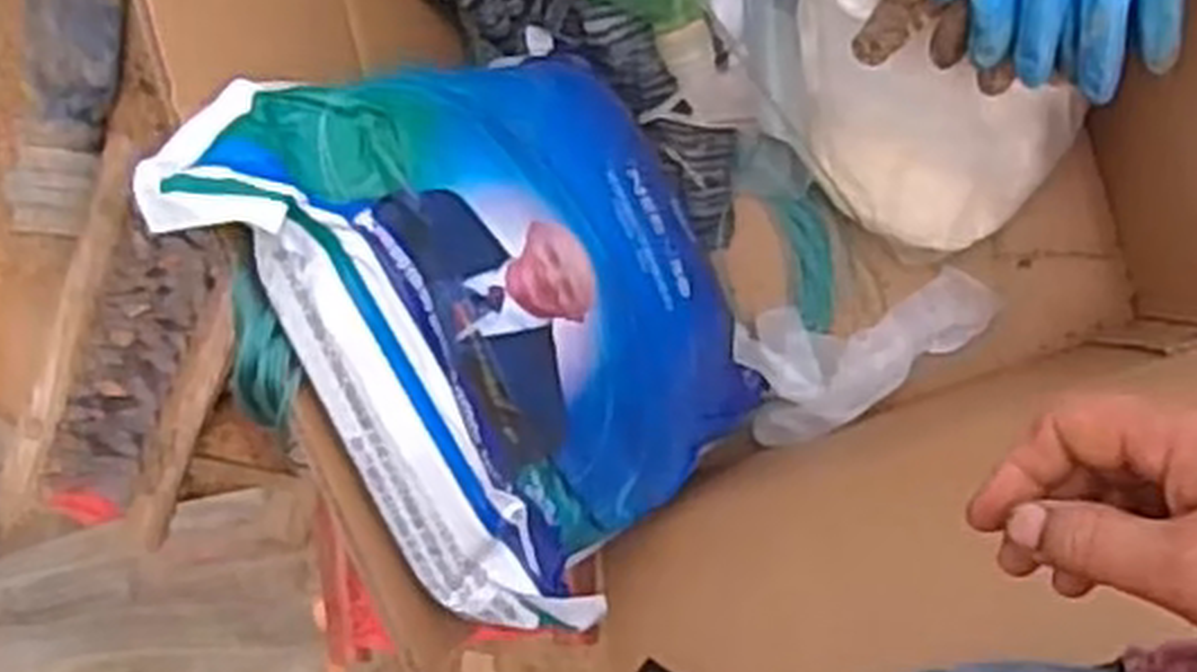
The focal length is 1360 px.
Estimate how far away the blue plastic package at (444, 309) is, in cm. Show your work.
Endpoints: (208, 104), (602, 619)
Real size ≈ 31.3 cm
Size in pixels = √((602 − 208)² + (619 − 104)²) = 648 px
Depth = focal length × real size / size in pixels = 1360 × 31.3 / 648 = 65.7 cm
